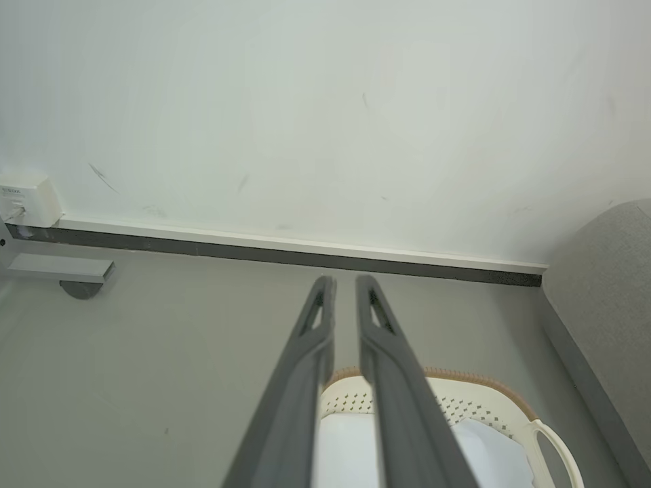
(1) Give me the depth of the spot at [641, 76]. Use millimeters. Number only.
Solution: 516
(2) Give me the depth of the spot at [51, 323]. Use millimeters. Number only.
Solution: 572
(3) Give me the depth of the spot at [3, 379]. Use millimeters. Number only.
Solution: 489
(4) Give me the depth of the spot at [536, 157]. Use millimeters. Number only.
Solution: 608
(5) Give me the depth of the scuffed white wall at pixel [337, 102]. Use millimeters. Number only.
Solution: 553
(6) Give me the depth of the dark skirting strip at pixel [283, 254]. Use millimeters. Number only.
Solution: 750
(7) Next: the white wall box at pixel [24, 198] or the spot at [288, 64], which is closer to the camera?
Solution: spot at [288, 64]
